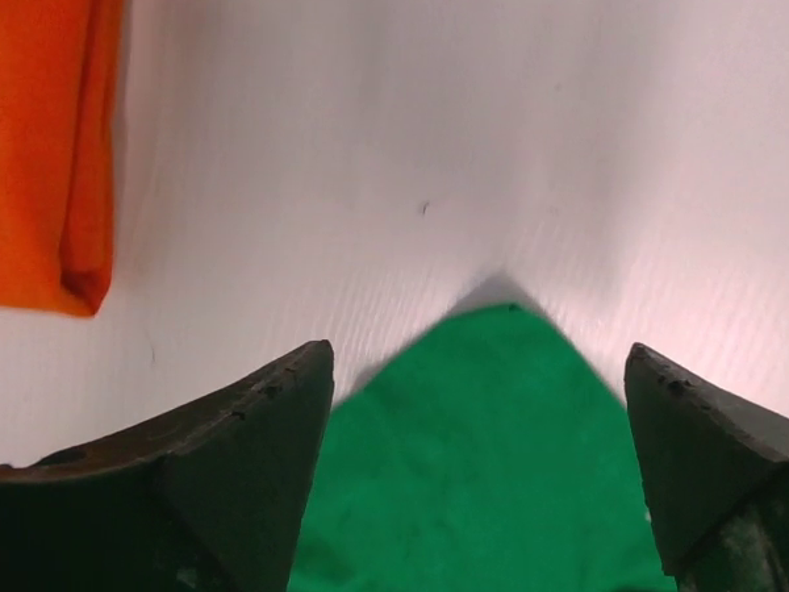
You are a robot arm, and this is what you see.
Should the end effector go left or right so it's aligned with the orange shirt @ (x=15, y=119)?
Left.
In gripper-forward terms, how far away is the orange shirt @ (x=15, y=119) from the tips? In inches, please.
1.9 inches.
